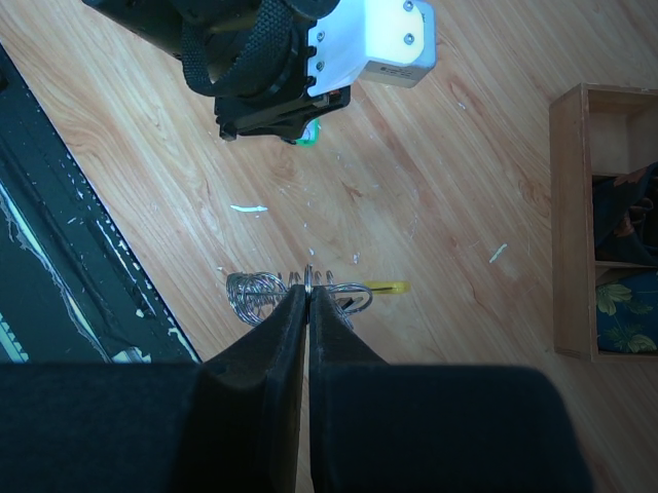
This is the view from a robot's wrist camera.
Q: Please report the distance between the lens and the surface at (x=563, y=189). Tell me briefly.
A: About 39.5 cm from the camera.
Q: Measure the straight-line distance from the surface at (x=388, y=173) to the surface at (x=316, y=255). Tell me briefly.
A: ~10.9 cm
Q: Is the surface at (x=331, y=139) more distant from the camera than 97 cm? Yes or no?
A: no
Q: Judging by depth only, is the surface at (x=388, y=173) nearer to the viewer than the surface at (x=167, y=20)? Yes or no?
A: no
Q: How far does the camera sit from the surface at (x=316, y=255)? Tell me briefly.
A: It's roughly 38.1 cm from the lens.
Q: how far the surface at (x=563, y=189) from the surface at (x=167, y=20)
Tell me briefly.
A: I get 37.7 cm.
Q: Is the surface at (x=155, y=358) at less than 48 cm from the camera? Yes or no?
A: yes
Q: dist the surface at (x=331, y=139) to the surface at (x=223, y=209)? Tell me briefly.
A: ~12.5 cm
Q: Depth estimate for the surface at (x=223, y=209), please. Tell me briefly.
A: Roughly 37.6 cm.
